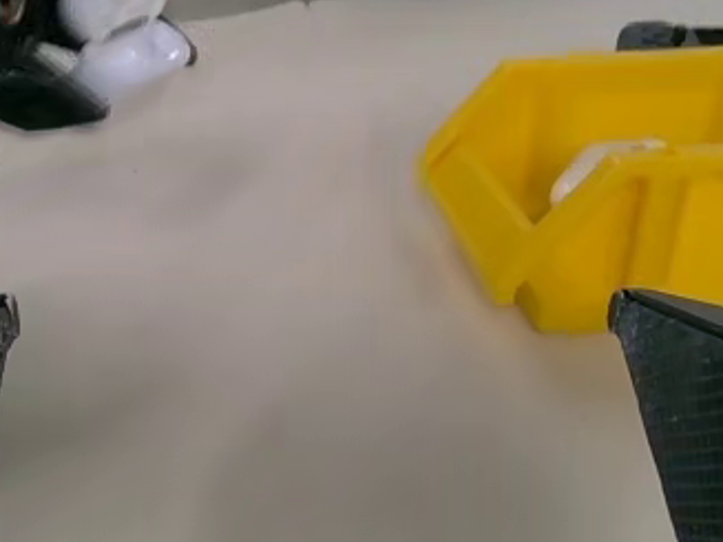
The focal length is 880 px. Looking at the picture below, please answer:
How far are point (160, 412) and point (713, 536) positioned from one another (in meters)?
0.230

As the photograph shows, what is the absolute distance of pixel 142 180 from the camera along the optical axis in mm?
450

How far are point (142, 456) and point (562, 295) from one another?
16.1 centimetres

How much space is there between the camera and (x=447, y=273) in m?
0.377

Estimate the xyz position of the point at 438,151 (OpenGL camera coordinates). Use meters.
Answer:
(0.034, 0.054, -0.402)

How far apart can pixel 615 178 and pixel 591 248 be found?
1.17 inches

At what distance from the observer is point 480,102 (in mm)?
402

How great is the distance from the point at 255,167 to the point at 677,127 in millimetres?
212

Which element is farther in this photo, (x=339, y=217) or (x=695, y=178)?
(x=339, y=217)

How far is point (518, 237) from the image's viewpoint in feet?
1.059

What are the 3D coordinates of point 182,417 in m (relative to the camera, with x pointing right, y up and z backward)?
(-0.060, -0.049, -0.289)

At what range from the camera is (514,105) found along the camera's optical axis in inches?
16.02

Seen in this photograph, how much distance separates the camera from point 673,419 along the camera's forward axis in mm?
93

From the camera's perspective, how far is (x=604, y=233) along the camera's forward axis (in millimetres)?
316

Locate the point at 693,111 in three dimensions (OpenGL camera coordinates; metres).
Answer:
(0.158, 0.077, -0.436)

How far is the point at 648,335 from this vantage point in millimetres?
101

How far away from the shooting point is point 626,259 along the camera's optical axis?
12.74 inches

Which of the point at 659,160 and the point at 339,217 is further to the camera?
the point at 339,217

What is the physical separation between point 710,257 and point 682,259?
0.037 feet
